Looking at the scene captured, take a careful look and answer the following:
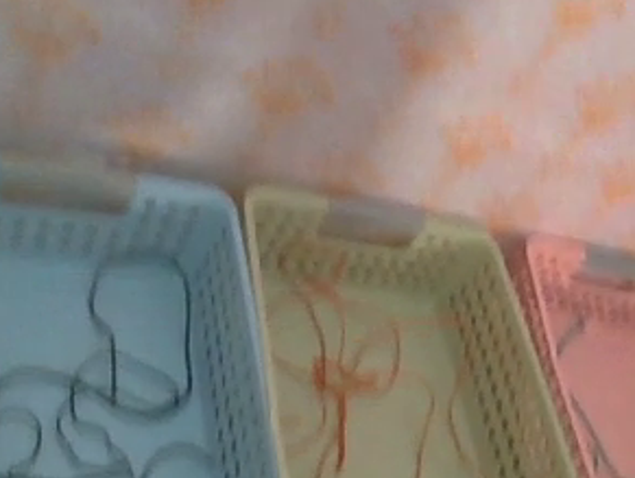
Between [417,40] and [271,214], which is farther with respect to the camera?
[271,214]

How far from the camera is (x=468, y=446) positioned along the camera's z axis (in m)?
0.624

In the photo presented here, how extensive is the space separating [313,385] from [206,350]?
0.273ft

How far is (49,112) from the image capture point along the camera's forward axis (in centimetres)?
53.6

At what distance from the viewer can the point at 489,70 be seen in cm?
55.1

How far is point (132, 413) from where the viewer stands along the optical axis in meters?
0.534

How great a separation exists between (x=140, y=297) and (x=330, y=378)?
144 mm

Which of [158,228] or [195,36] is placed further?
[158,228]

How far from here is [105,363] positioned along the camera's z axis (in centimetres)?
54.8

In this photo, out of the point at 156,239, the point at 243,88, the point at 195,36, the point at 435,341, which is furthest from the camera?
the point at 435,341

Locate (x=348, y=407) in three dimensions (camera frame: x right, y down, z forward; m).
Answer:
(0.022, 0.119, 0.603)

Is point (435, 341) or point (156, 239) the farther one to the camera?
point (435, 341)

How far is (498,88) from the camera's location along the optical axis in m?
0.563

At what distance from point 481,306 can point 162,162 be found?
26.2 centimetres

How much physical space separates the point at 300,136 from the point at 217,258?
9.8 centimetres

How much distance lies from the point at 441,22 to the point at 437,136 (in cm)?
9.6

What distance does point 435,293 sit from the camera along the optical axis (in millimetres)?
692

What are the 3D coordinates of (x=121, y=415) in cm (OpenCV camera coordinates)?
(-12.0, 10.9, 53.0)

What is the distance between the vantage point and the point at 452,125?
58.4 cm

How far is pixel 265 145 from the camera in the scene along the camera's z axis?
0.580m

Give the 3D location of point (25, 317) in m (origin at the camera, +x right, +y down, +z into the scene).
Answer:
(-0.182, 0.050, 0.545)

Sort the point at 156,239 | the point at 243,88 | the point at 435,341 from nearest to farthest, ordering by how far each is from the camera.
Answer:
the point at 243,88, the point at 156,239, the point at 435,341

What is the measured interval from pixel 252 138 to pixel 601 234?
1.037 ft
